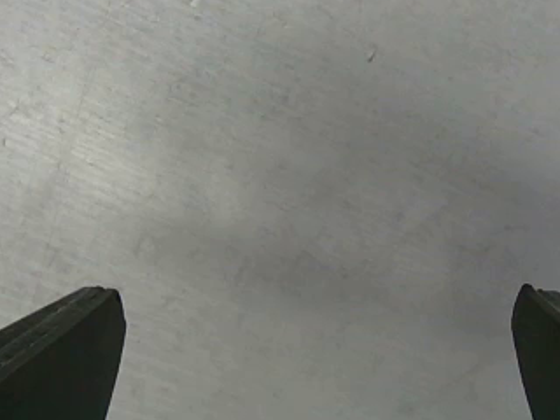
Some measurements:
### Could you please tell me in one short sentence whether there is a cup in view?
No, there is no cup in view.

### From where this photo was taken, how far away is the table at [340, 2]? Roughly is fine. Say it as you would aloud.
twenty centimetres

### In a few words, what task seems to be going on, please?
No clear task; the gripper is open and empty

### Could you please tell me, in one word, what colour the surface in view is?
Grey

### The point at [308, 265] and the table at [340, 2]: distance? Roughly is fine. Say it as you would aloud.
eight centimetres

